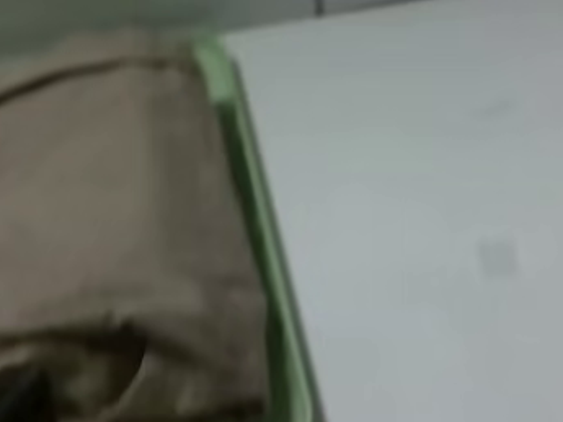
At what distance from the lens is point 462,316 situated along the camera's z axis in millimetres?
531

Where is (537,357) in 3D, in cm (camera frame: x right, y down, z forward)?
(13.1, 7.5, 50.8)

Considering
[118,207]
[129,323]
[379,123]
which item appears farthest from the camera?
[379,123]

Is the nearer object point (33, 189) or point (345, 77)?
point (33, 189)

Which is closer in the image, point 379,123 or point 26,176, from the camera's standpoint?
point 26,176

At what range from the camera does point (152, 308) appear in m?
0.447

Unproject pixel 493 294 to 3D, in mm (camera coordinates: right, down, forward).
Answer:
(116, 46, 540)

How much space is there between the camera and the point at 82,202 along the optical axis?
20.77 inches

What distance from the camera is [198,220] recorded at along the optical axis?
52.6 centimetres

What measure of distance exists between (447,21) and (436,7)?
0.068 ft

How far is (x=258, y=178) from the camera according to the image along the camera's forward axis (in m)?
0.611

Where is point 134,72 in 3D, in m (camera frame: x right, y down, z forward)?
(-0.088, -0.083, 0.599)

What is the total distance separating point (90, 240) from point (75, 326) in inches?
2.58

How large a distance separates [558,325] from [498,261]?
0.052 metres

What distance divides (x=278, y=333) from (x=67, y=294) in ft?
0.393

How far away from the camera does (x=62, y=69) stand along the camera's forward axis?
2.002ft

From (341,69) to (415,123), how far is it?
0.077 metres

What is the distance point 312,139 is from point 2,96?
193 mm

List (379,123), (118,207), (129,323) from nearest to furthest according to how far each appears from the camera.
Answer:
(129,323) → (118,207) → (379,123)

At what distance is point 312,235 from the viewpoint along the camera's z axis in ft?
1.916

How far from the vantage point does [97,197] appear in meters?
0.529

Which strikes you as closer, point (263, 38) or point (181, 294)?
point (181, 294)

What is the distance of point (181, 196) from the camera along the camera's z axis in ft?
1.759
